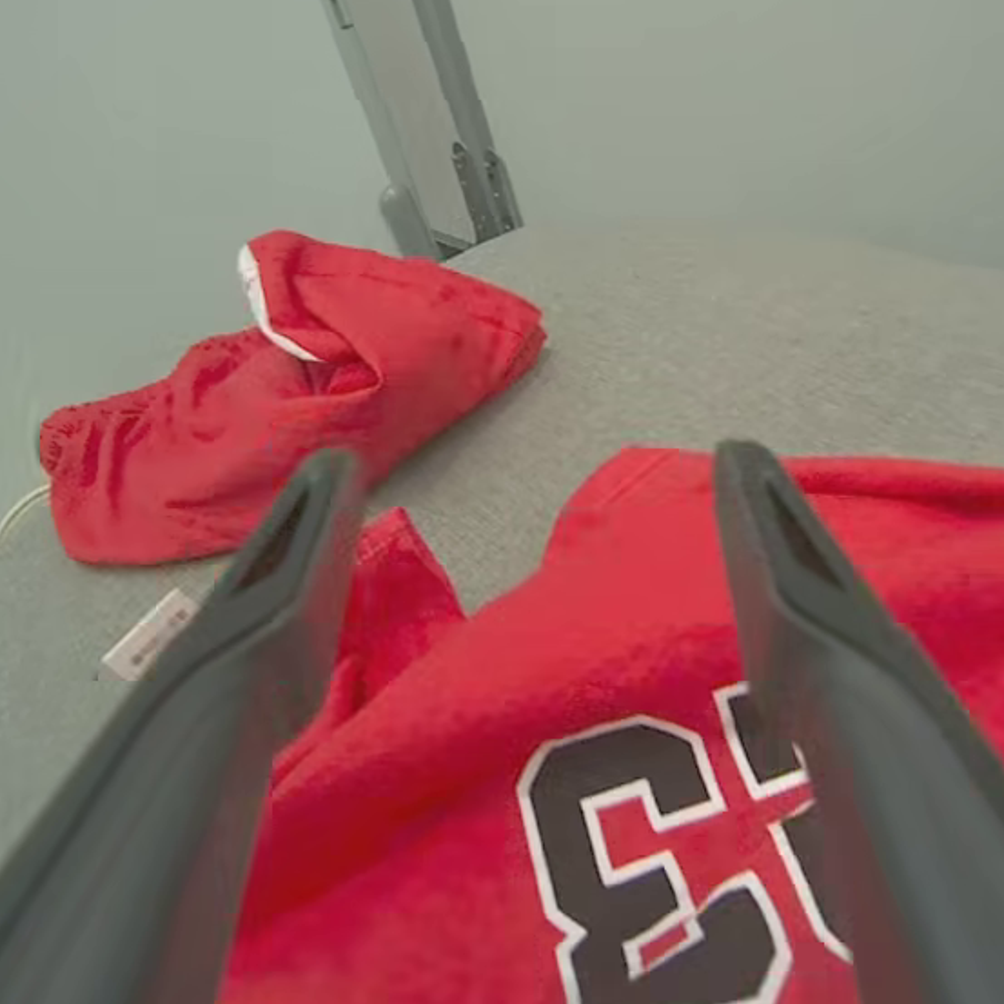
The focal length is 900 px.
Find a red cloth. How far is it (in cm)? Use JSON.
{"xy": [235, 434], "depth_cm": 34.5}
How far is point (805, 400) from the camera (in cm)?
32.3
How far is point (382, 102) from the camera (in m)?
1.05
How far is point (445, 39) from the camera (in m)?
1.06
